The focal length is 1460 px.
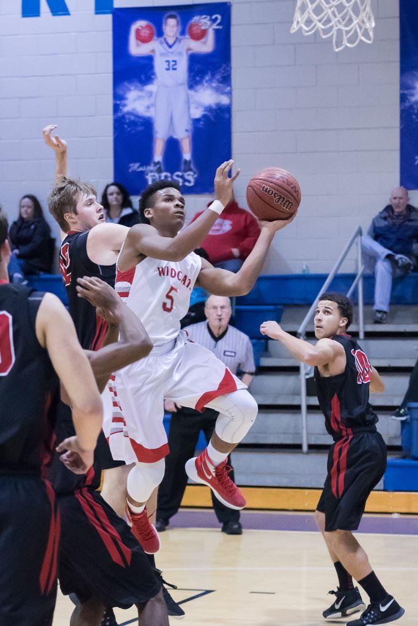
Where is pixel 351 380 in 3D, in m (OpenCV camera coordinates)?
(0.78, 0.37, 8.01)

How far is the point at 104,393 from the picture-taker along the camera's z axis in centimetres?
734

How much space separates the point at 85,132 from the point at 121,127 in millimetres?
493

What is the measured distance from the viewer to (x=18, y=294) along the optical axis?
411 cm

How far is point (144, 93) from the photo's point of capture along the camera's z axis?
17627mm

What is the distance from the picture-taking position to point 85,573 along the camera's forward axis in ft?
16.6

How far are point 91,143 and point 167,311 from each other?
1107 centimetres

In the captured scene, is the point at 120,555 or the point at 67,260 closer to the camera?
the point at 120,555

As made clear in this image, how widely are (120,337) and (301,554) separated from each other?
6.02m

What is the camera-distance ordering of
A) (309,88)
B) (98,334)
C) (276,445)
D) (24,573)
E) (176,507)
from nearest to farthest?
1. (24,573)
2. (98,334)
3. (176,507)
4. (276,445)
5. (309,88)

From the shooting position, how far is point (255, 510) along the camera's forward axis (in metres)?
13.3

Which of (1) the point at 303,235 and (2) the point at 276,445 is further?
(1) the point at 303,235

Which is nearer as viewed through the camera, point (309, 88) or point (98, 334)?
point (98, 334)

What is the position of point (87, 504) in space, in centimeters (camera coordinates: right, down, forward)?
(-44, 69, 526)

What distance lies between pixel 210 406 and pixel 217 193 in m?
1.20

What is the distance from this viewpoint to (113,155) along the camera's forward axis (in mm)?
17861

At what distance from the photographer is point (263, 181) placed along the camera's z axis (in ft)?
24.1

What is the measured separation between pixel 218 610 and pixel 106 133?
35.1ft

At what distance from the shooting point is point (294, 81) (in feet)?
56.1

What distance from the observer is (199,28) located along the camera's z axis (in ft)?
57.0

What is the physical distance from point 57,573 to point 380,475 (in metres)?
3.70

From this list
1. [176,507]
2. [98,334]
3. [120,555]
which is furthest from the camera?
[176,507]

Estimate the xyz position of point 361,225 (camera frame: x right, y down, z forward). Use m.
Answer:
(1.77, -1.02, 16.89)
